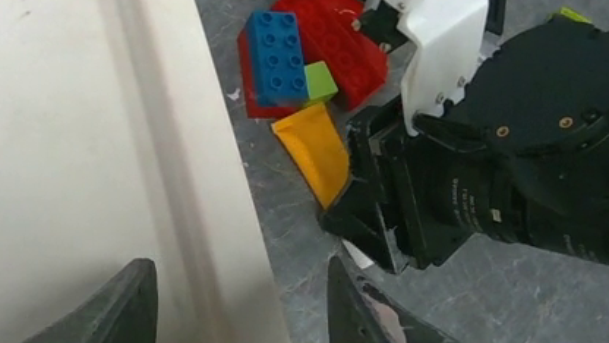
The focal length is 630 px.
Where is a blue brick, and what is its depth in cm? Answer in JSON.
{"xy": [277, 60], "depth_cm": 42.2}
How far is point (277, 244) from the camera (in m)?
0.43
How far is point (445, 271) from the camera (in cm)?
45.9
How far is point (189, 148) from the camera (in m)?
0.16
